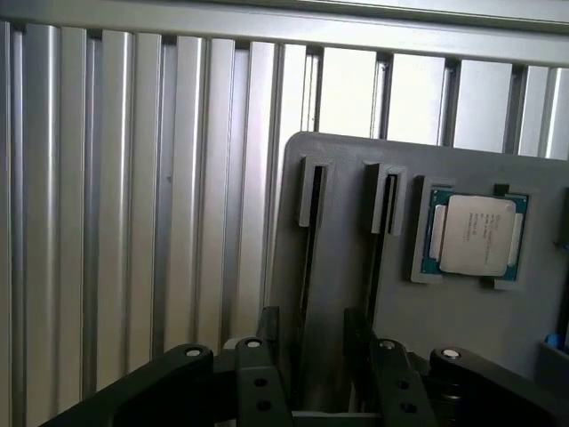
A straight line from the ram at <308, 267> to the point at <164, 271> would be 0.08 m long.
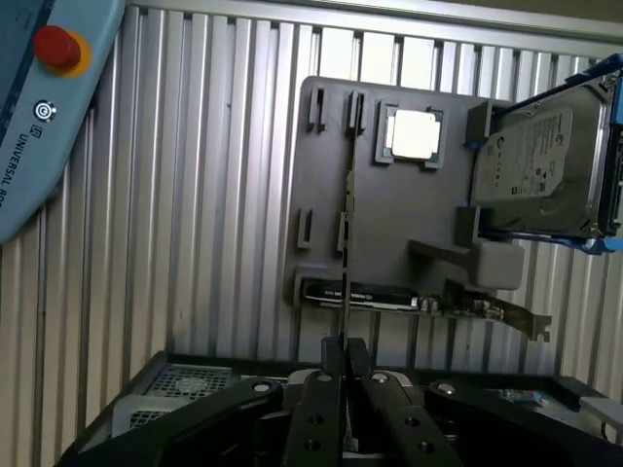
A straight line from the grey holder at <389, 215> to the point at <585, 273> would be 0.22 m long.
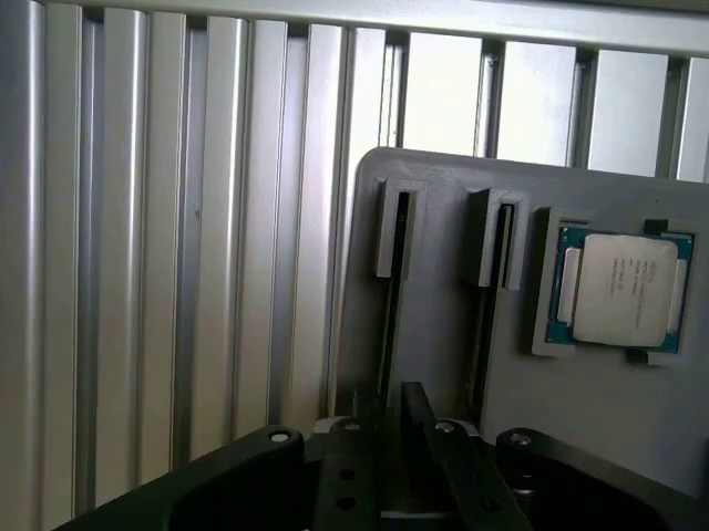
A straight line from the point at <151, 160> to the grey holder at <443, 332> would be 0.14 m long.
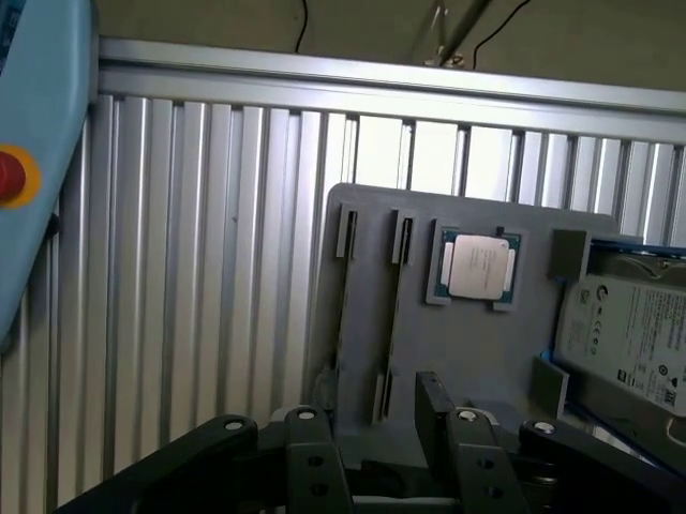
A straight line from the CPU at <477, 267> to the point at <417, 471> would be 0.14 m long.
